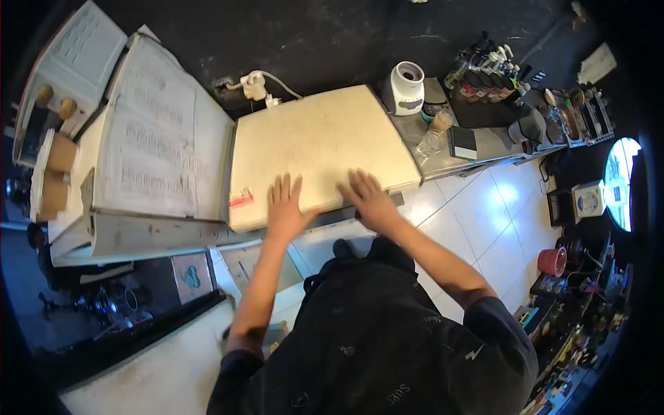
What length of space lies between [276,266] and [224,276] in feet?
4.168

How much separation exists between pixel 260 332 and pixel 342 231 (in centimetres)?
110.5

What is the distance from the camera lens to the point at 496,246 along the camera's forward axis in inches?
54.24

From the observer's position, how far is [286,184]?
21.70 inches

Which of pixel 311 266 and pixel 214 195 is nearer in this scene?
pixel 214 195

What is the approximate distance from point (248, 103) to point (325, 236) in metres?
0.984

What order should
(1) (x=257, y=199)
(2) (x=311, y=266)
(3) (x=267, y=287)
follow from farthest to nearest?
(2) (x=311, y=266) > (1) (x=257, y=199) > (3) (x=267, y=287)

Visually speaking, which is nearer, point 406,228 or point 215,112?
point 406,228

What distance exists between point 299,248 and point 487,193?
61.81 inches

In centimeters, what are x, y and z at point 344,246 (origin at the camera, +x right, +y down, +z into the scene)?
(14.9, 28.7, 138.9)

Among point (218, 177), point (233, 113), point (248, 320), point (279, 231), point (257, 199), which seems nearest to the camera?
point (248, 320)

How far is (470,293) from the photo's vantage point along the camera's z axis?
1.007ft

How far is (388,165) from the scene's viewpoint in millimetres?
535

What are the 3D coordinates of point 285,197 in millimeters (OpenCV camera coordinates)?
(-91, -15, 529)

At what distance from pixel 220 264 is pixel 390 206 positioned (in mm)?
1473

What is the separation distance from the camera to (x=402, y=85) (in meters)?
0.665

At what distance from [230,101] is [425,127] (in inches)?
32.09

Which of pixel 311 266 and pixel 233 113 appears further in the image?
pixel 311 266

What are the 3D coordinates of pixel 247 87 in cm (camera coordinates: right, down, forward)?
(-24.5, -38.5, 59.9)

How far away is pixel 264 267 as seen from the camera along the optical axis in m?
0.439

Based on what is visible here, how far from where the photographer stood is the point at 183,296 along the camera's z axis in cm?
148.3

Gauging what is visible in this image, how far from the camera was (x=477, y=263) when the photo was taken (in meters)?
1.364

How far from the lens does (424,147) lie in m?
0.709
